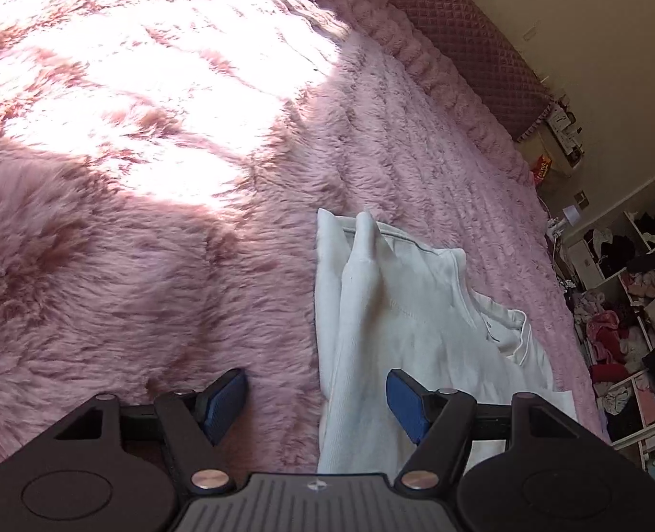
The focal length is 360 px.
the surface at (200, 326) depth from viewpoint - 14 cm.
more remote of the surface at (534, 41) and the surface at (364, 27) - The surface at (534, 41).
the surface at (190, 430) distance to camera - 8 cm.
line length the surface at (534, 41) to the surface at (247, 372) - 241 cm.
